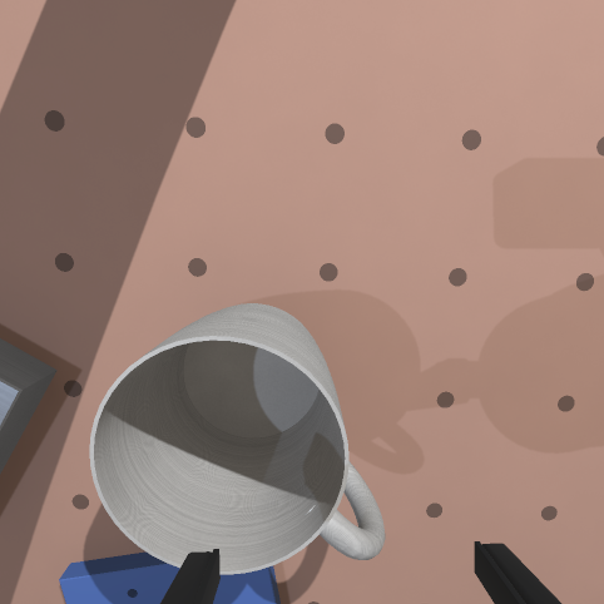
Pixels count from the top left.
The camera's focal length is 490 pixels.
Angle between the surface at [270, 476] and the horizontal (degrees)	87
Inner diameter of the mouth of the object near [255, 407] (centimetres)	7
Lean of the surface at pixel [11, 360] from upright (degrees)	0
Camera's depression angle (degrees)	82
